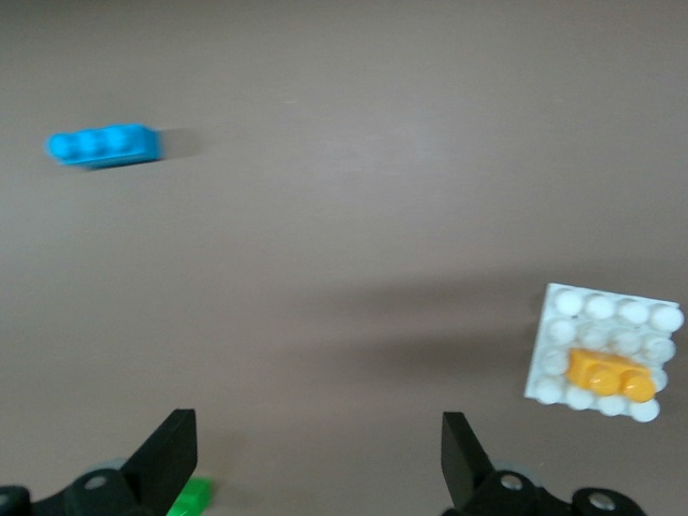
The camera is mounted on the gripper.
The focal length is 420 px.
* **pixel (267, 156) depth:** 455 mm
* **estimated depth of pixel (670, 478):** 447 mm
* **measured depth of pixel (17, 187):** 499 mm
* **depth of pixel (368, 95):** 434 mm
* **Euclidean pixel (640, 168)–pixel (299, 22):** 377 mm
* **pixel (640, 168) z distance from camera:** 411 mm
